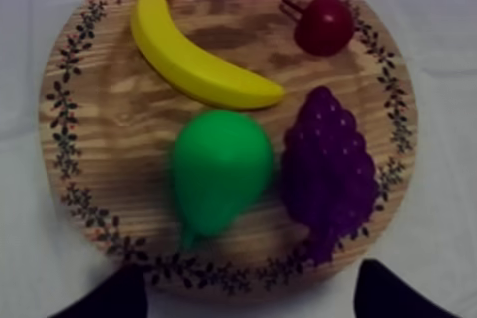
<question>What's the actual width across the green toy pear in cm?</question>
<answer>6.2</answer>
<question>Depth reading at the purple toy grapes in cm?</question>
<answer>23.7</answer>
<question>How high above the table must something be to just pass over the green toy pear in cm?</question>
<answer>5.2</answer>
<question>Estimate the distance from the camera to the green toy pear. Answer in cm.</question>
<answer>22.7</answer>
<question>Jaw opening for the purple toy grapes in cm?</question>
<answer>6.4</answer>
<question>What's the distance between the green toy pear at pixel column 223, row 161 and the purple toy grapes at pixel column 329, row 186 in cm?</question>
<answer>6.6</answer>
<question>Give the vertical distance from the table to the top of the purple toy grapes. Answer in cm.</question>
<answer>5.3</answer>
